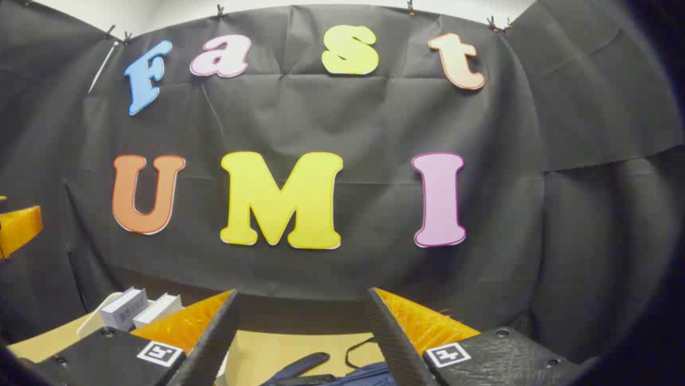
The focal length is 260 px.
- Distance of the wooden table seen at (x=274, y=357) from camera < 100 cm? Yes or no?
= yes
- I want to know how far the spot at (x=467, y=249) is from the camera. (Unit: cm) Leave out the unit.
= 73.3
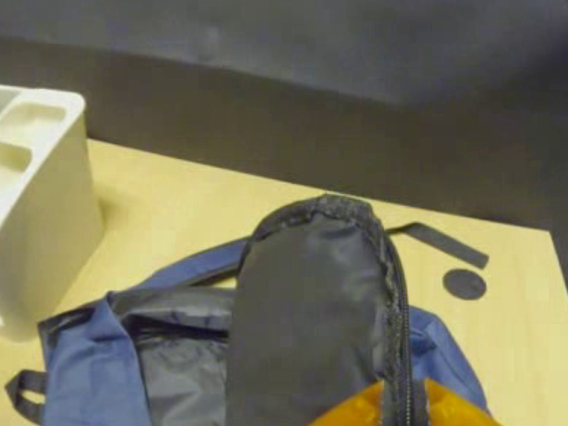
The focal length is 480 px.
- Distance of the spot at (x=190, y=266) from camera < 90 cm? Yes or no?
= yes
- I want to know how far the shelf seen at (x=22, y=209) is from the camera. (Unit: cm) Leave out the unit.
= 41.8
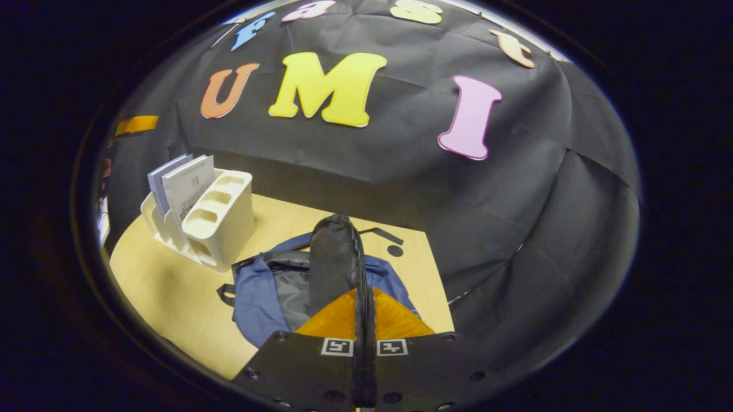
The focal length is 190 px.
- Distance of the blue schoolbag seen at (x=252, y=292) from camera < 50 cm? Yes or no?
= yes
- I want to know how far the cream bookshelf rack seen at (x=220, y=220) is from the camera. (Unit: cm) Leave out the unit.
= 31.9
